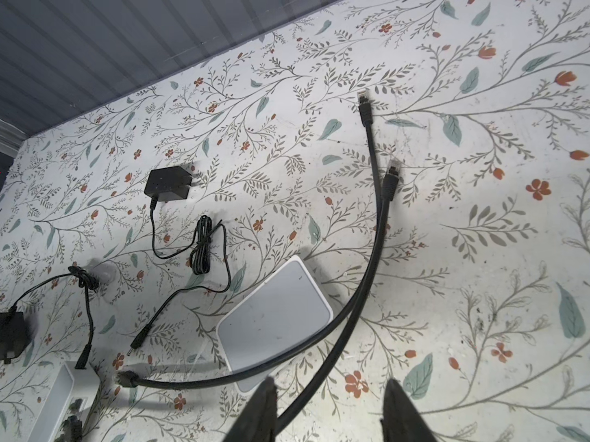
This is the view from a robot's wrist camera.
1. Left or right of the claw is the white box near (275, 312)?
left
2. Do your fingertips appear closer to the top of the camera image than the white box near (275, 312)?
No
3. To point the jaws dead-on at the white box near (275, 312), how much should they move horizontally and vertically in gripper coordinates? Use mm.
left: 46, then down: 76
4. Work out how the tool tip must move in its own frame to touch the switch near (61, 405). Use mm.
left: 270, then down: 181, then forward: 117
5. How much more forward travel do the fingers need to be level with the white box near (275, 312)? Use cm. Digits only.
12.6
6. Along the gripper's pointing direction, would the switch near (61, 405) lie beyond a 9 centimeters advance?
Yes
